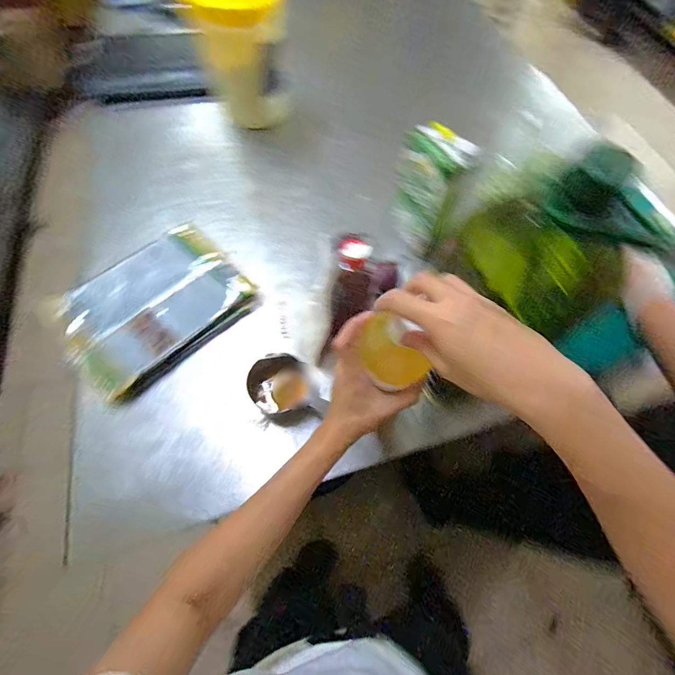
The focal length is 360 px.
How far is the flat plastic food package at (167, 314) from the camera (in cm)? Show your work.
Edges: (75, 366), (224, 253)
Real size ≈ 28.5 cm
Size in the image = √((224 − 75)² + (366 − 253)²) = 187 px
Distance = focal length × real size / size in the image = 360 × 28.5 / 187 = 54.9 cm
